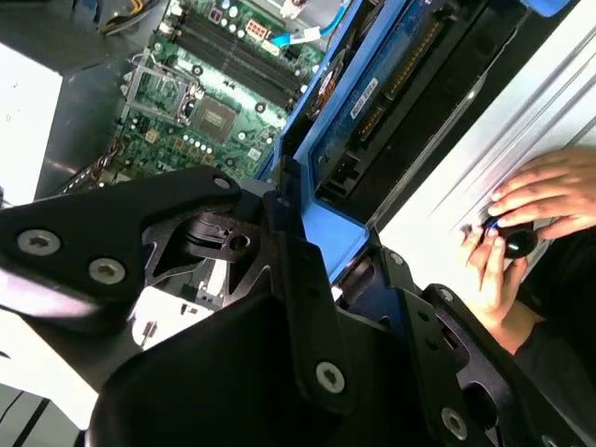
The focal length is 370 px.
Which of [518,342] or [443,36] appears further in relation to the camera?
[518,342]

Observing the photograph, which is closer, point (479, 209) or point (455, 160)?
point (455, 160)

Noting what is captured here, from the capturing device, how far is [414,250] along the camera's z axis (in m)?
0.517

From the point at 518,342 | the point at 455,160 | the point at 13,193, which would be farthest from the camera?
the point at 518,342

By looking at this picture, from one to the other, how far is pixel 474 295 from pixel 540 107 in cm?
23.8

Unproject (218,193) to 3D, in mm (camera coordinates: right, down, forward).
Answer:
(-23, -9, 106)

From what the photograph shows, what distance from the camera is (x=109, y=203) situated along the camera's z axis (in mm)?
81

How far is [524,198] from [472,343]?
1.267 ft

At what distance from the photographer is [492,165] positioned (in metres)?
0.450

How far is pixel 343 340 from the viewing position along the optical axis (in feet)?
0.246

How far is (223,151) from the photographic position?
1.408 ft

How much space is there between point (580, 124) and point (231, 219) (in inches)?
18.77

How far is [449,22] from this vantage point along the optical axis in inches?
4.36

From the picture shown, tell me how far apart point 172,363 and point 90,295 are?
0.018 metres

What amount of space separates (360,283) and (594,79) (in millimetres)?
435

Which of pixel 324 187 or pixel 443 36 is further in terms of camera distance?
pixel 324 187

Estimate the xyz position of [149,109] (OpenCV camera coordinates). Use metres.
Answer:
(-0.159, -0.122, 0.393)

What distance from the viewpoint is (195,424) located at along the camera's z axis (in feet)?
0.181

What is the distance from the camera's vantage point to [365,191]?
0.138 m

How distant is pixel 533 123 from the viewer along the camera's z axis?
0.421m

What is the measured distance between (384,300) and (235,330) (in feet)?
0.172

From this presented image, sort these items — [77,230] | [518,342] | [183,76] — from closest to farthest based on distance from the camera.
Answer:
[77,230]
[183,76]
[518,342]

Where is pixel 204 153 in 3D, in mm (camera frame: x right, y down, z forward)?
(-109, -81, 430)
